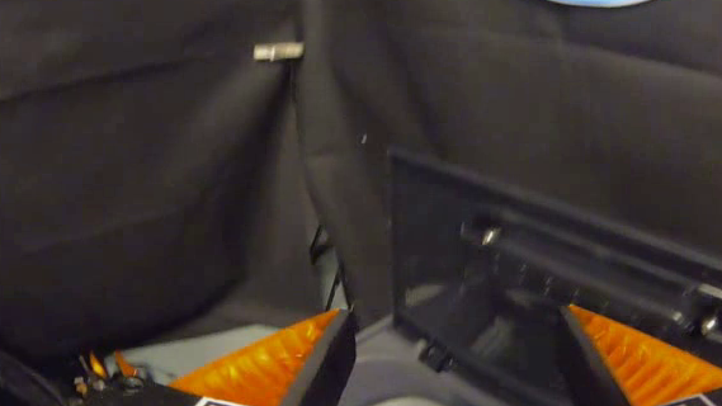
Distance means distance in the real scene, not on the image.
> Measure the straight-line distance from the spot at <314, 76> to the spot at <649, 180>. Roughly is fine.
676mm.
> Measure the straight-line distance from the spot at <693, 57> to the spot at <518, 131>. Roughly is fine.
283mm.
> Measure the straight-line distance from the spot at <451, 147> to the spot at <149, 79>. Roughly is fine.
620mm.
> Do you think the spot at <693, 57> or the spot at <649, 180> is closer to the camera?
The spot at <693, 57>.
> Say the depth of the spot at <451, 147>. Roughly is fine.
670mm.
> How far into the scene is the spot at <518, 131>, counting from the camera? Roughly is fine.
553mm.
